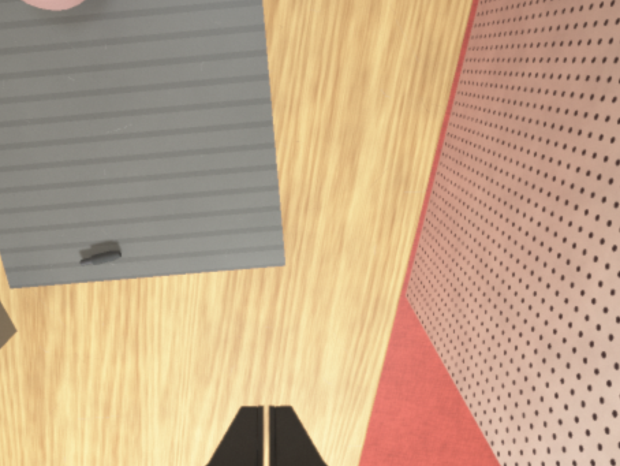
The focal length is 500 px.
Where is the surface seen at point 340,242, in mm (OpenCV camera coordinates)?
(25, 8, 425)

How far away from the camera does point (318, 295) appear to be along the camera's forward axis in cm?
44.0

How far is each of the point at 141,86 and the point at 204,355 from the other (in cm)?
23.9

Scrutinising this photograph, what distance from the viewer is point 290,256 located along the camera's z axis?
1.397 ft

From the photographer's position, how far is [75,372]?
1.470 feet

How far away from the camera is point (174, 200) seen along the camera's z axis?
402 millimetres

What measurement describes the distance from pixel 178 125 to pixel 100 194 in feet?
0.28

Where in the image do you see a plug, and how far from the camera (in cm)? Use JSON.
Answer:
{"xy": [101, 257], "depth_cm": 40.5}

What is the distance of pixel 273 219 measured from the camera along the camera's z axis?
41.4 cm

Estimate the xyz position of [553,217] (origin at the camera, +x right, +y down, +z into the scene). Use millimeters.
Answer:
(292, -17, 623)

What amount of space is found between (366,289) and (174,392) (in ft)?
0.68

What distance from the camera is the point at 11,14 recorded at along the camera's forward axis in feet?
1.15

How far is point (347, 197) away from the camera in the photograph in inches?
16.25

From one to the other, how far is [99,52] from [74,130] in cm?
6.2

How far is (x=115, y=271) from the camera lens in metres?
0.42
